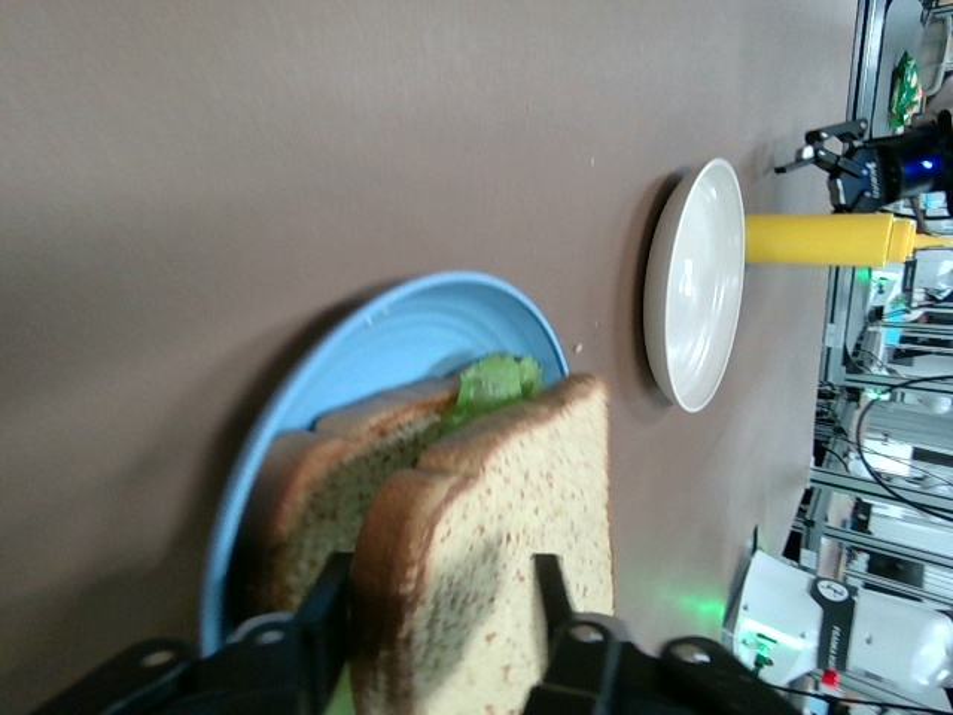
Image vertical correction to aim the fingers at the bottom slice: up
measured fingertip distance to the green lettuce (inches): 4
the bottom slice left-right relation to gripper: left
